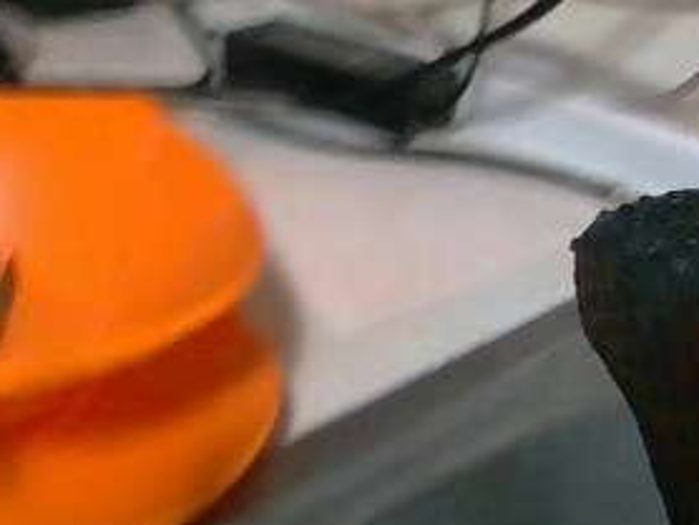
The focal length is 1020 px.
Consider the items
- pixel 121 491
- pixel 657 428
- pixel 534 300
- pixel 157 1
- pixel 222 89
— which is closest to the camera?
pixel 657 428

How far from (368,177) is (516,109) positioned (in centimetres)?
9.6

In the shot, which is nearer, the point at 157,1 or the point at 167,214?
the point at 167,214

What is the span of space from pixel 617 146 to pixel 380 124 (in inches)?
4.46

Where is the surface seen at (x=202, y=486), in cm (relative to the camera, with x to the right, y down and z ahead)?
(-3.8, 5.6, 26.1)

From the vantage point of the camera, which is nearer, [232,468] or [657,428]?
[657,428]

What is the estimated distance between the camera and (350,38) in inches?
22.42

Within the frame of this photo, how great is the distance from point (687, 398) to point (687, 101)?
1.354 ft

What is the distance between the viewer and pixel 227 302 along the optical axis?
0.25 meters

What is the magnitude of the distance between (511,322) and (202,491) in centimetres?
15.9

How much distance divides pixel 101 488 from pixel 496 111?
33.0cm

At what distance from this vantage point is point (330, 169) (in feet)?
1.58

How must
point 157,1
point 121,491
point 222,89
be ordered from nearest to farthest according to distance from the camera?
point 121,491
point 222,89
point 157,1

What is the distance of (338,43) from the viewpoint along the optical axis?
0.56 meters

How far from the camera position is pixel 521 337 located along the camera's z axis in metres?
0.37

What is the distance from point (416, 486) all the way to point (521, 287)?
4.80 inches

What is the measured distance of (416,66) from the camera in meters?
0.52

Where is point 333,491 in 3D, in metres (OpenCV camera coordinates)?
(-0.006, 0.064, 0.296)

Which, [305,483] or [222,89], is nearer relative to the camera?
[305,483]

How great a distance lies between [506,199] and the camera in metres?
0.47

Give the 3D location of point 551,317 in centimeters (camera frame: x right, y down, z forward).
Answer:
(7.2, 1.9, 38.4)

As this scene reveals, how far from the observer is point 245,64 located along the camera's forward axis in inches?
22.13

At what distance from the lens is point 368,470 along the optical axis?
30.5cm
